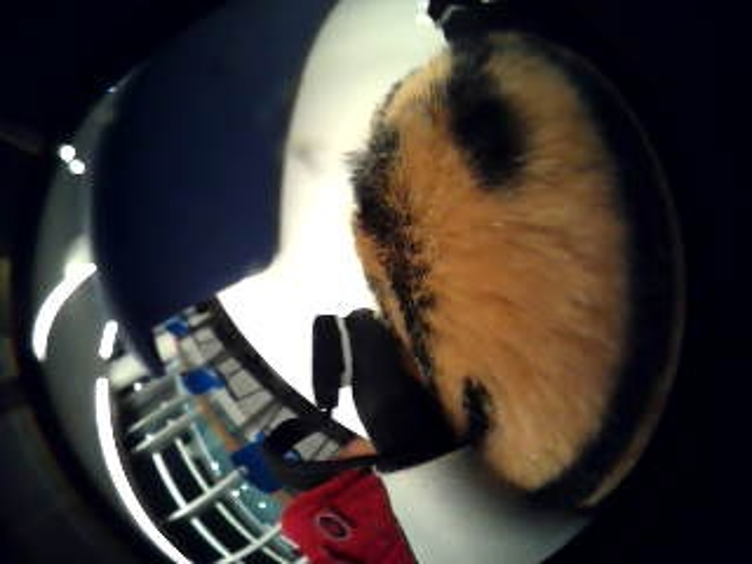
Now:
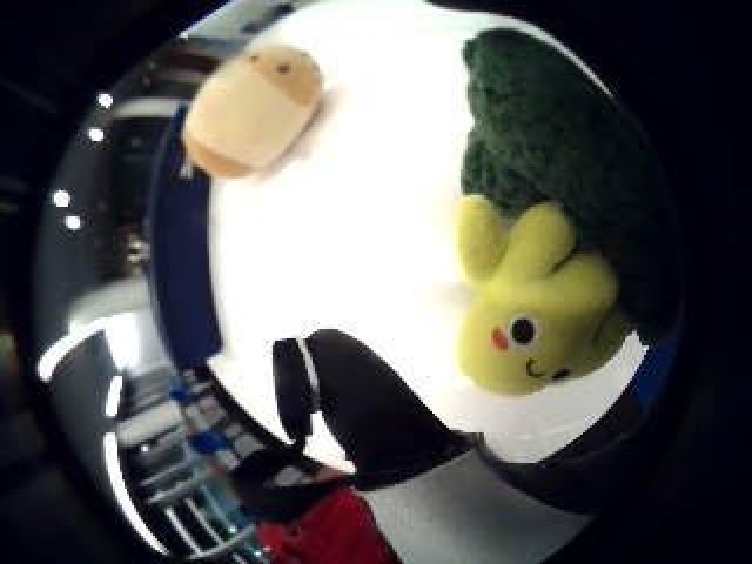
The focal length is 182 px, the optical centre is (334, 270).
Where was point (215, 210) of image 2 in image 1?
out of view
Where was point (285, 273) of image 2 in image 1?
out of view
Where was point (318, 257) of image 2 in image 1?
out of view
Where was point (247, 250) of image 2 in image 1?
out of view
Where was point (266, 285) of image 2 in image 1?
out of view
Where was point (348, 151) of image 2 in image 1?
out of view
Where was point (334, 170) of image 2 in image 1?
out of view
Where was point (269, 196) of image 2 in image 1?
out of view
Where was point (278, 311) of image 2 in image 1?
out of view
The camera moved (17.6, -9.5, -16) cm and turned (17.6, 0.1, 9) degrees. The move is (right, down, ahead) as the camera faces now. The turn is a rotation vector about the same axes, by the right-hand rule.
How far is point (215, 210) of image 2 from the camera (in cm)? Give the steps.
In image 1: out of view, so can't triangulate
Depth by eye ~ 23.4 cm
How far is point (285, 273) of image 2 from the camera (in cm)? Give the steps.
In image 1: out of view, so can't triangulate
Depth by eye ~ 17.1 cm
